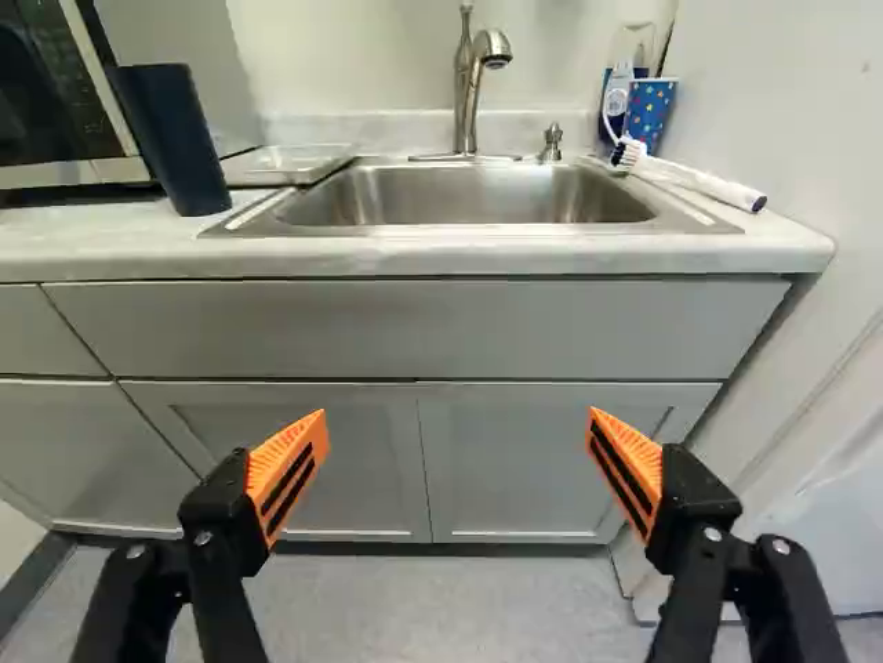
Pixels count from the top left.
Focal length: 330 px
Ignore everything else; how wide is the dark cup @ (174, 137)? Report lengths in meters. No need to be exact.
0.09 m
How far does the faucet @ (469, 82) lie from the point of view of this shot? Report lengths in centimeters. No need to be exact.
63 cm
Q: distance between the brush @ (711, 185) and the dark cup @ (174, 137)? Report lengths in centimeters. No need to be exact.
72 cm
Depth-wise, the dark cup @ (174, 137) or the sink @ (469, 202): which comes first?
the dark cup
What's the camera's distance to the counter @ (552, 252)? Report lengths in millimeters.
359 mm
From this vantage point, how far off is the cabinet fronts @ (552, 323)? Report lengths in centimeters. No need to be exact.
40 cm
